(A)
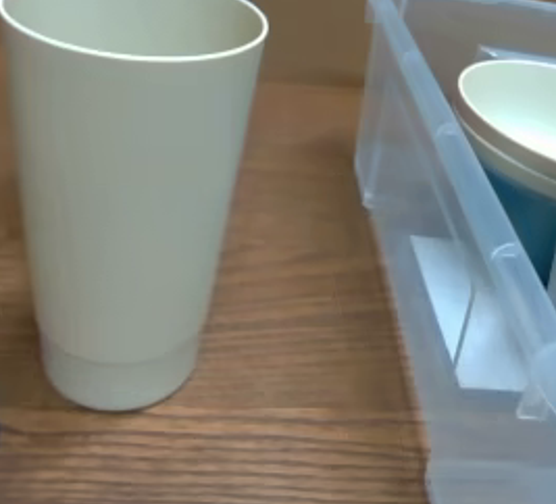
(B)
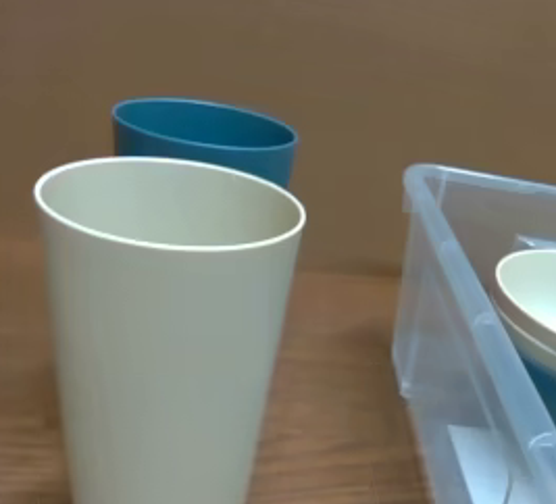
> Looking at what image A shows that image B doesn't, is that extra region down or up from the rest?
down
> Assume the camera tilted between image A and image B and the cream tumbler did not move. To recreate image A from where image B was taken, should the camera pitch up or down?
down
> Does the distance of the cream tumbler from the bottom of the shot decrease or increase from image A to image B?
decrease
